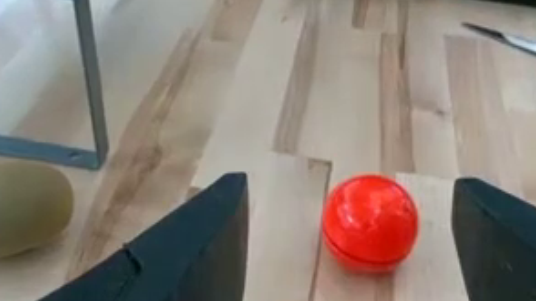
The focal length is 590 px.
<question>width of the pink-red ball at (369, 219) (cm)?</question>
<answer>5.3 cm</answer>
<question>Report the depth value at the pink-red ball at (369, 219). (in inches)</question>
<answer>12.5 in from the camera.</answer>
